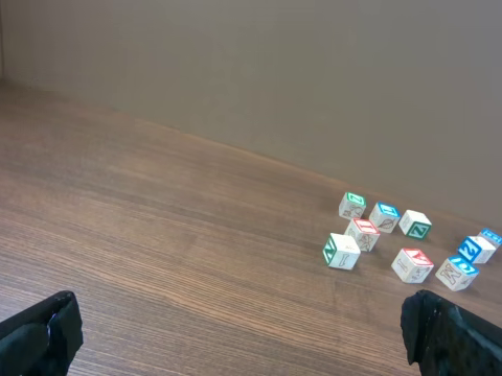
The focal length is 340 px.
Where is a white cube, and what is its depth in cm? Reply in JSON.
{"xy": [412, 265], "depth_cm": 40.6}
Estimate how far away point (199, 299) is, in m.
0.308
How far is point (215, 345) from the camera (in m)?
0.273
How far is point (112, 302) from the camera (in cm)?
28.1
